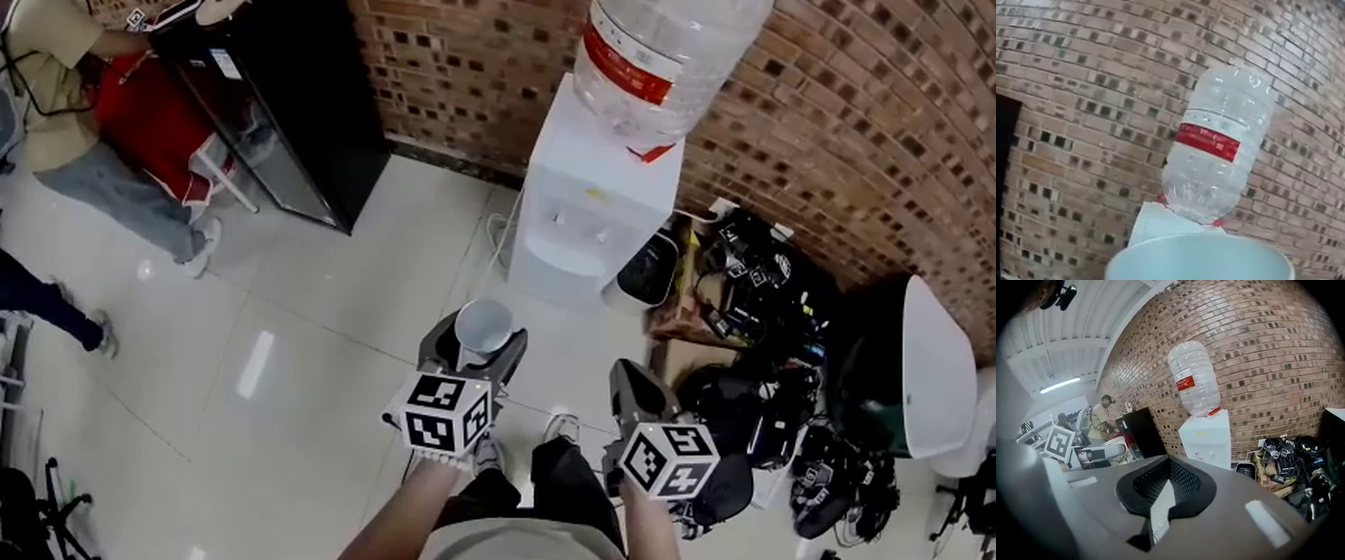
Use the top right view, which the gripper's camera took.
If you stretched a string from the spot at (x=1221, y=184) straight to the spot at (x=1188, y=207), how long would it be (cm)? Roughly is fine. Close to 11 centimeters.
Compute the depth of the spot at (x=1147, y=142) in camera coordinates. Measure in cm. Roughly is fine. The depth is 84 centimeters.
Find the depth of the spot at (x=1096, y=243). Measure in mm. I'd say 804 millimeters.
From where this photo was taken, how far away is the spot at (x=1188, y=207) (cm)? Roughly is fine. Somewhere near 48 centimeters.
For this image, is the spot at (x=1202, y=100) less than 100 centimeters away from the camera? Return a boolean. true
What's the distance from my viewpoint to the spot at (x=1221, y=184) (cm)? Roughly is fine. It's 46 centimeters away.
